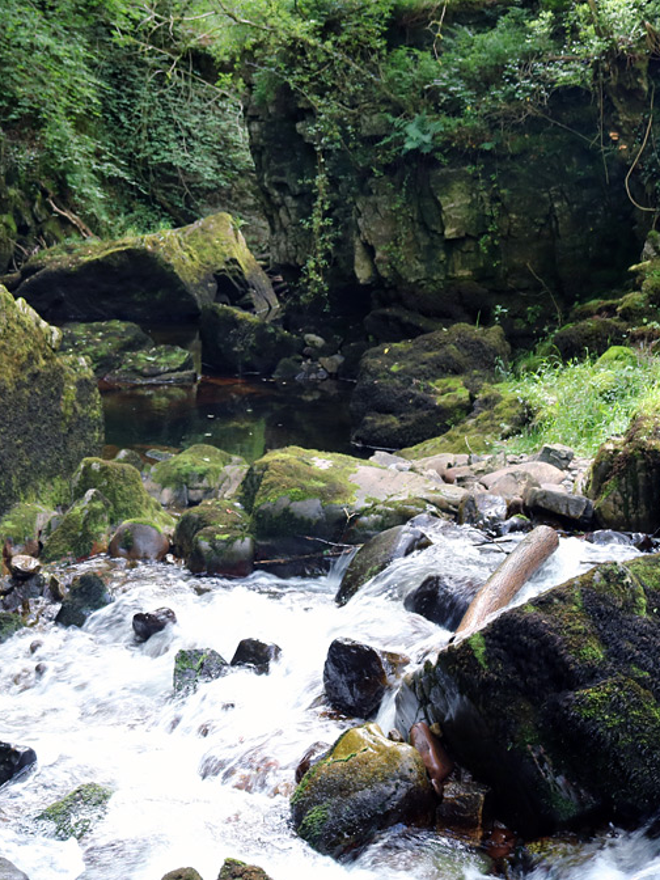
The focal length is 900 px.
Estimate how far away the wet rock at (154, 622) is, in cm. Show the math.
Opposite edges: (134, 633), (172, 609)
Physical size ~ 27.0 cm
Size in the image = sqrt((172 - 134)**2 + (633 - 609)**2) = 45 px
Depth = focal length * physical size / size in the image = 900 * 27.0 / 45 = 540.0 cm
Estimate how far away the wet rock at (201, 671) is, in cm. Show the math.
Opposite edges: (174, 665), (229, 665)
Physical size ~ 29.5 cm
Size in the image = 229 - 174 = 55 px
Depth = focal length * physical size / size in the image = 900 * 29.5 / 55 = 482.7 cm
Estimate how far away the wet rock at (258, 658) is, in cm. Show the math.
Opposite edges: (236, 647), (277, 659)
Physical size ~ 23.3 cm
Size in the image = sqrt((277 - 236)**2 + (659 - 647)**2) = 43 px
Depth = focal length * physical size / size in the image = 900 * 23.3 / 43 = 487.7 cm
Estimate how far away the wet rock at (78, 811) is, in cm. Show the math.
Opposite edges: (51, 835), (111, 790)
Physical size ~ 31.2 cm
Size in the image = sqrt((111 - 51)**2 + (835 - 790)**2) = 75 px
Depth = focal length * physical size / size in the image = 900 * 31.2 / 75 = 374.4 cm
